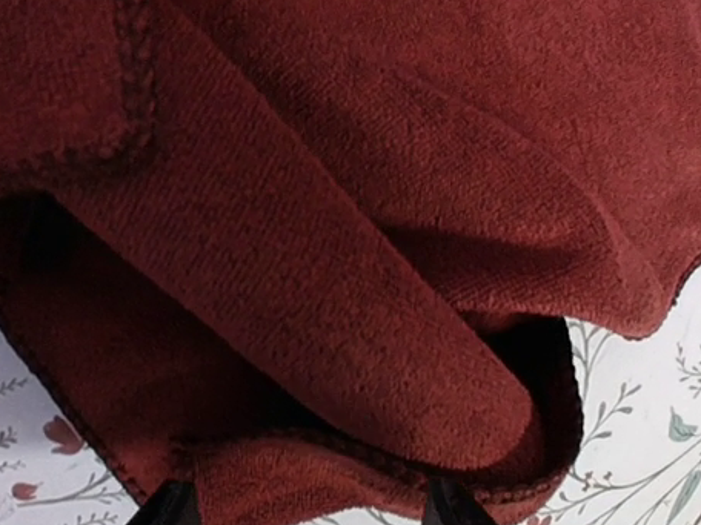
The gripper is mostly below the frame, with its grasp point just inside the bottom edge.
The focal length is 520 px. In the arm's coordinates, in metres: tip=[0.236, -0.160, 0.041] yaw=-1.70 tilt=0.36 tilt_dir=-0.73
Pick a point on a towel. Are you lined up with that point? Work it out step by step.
Towel: pixel (282, 158)
Going straight down, the gripper lands at: (294, 454)
Gap right in the picture ≈ -0.003 m
Gap up in the picture ≈ 0.065 m
Picture right, in the arm's axes = (cos(yaw), sin(yaw)) = (cos(-1.70), sin(-1.70)) = (-0.129, -0.992)
Picture up, in the arm's axes = (-sin(yaw), cos(yaw)) = (0.992, -0.129)
Move = gap right · picture right + gap up · picture up = -0.003 · (-0.129, -0.992) + 0.065 · (0.992, -0.129) = (0.065, -0.005) m
Target = tip + move = (0.236, -0.160) + (0.065, -0.005) = (0.301, -0.165) m
Length of the move = √(0.065² + (-0.005)²) = 0.065 m
Lined up (within 0.02 m)? 0.065 ≥ 0.02, so no
